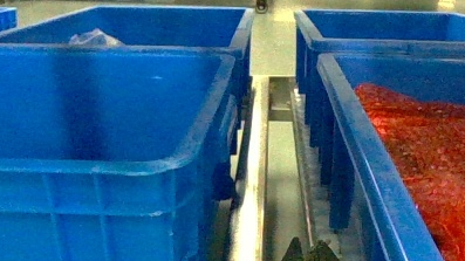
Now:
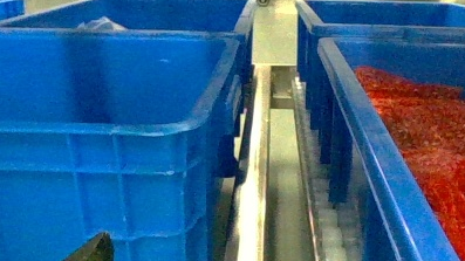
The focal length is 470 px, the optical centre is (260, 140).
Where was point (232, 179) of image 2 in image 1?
[228, 202]
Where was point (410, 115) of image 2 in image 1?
[415, 136]
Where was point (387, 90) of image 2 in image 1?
[390, 109]
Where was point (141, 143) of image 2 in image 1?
[125, 182]
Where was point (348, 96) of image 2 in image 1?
[351, 123]
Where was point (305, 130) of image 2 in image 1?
[304, 146]
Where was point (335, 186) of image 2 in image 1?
[337, 210]
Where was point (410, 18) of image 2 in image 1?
[412, 31]
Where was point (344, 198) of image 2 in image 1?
[347, 222]
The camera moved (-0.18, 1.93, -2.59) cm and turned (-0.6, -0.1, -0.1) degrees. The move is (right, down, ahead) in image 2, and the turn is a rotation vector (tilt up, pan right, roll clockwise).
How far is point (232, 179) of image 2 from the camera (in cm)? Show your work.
Match in image 1: (228, 202)
Lens distortion: small
Without the rotation = (228, 202) rotated by (0.6, 0.1, 0.1) degrees = (229, 197)
Parallax in y = 197 - 179 = 18 px
Pixels from centre = 197 - 140 = 57 px
Depth = (focal length × move down - pixels from centre × move ahead) / parallax = (470 × 1.93 - 57 × (-2.59)) / 18 = (907.1 - (-147.63)) / 18 = 1054.73 / 18 = 58.6 cm
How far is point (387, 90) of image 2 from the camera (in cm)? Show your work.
Match in image 1: (390, 109)
Lens distortion: small
Without the rotation = (390, 109) rotated by (0.6, 0.1, 0.1) degrees = (391, 104)
Parallax in y = 104 - 90 = 14 px
Pixels from centre = 104 - 140 = -36 px
Depth = (focal length × move down - pixels from centre × move ahead) / parallax = (470 × 1.93 - (-36) × (-2.59)) / 14 = (907.1 - 93.24) / 14 = 813.86 / 14 = 58.1 cm
